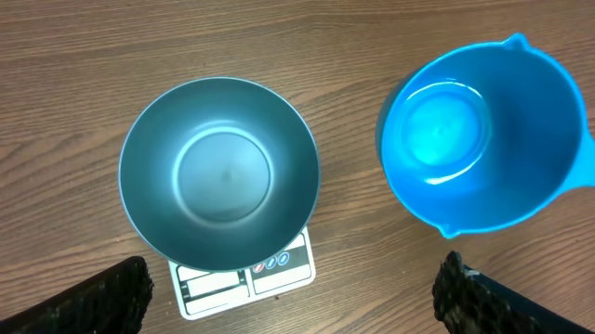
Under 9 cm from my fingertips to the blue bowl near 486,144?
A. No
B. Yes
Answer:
A. No
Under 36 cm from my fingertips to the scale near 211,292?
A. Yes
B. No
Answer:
A. Yes
